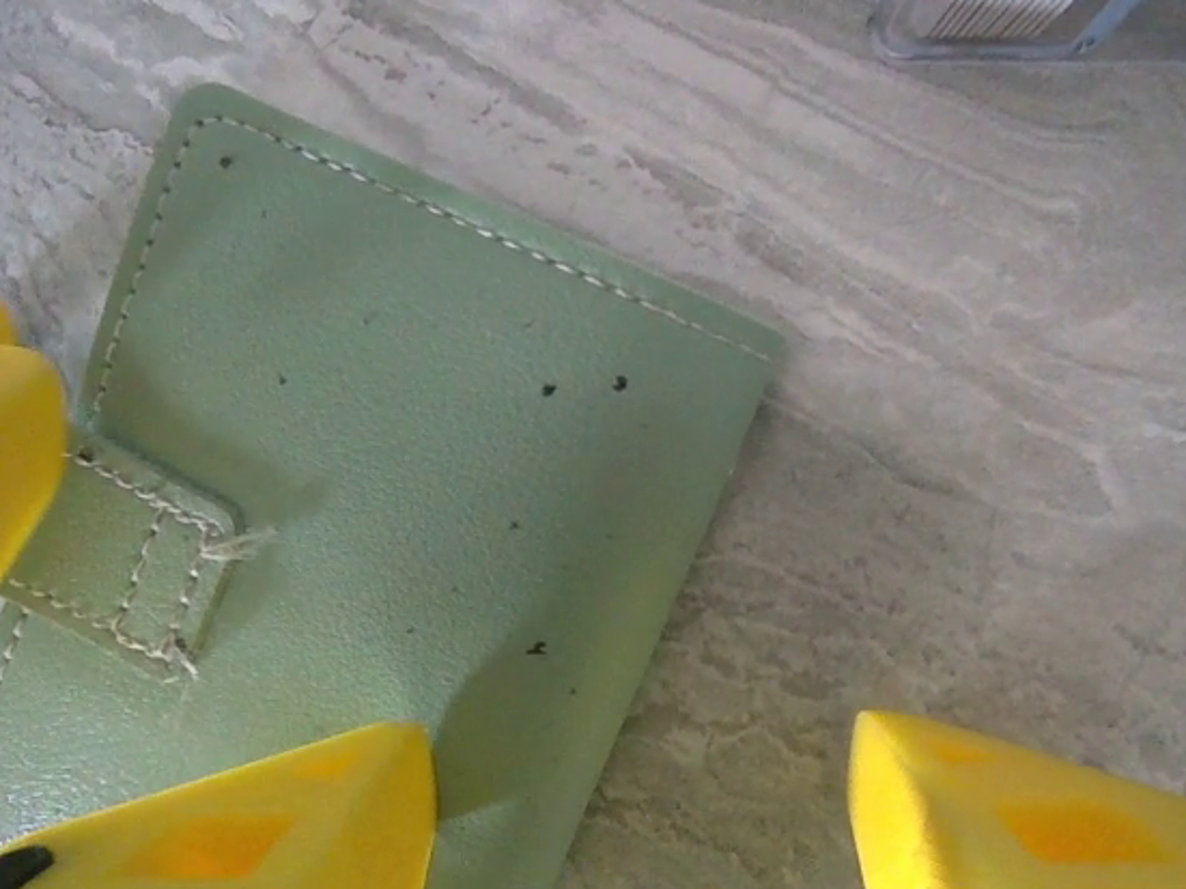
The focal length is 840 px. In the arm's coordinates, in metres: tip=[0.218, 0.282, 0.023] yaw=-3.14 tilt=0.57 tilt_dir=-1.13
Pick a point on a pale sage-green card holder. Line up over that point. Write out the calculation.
Pale sage-green card holder: pixel (405, 444)
Going straight down, the gripper lands at: (660, 736)
Error right in the image ~ -0.023 m
Error up in the image ~ 0.035 m
Image right, in the arm's axes = (cos(yaw), sin(yaw)) = (cos(-3.14), sin(-3.14)) = (-1.000, -0.002)
Image up, in the arm's axes = (-sin(yaw), cos(yaw)) = (0.002, -1.000)
Move = error right * image right + error up * image up = -0.023 * (-1.000, -0.002) + 0.035 * (0.002, -1.000) = (0.023, -0.035) m
New position = tip + move = (0.218, 0.282) + (0.023, -0.035) = (0.241, 0.247) m
Distance to move = sqrt(0.023**2 + (-0.035)**2) = 0.042 m
Lined up before moving (within 0.02 m)? 0.042 >= 0.02, so no
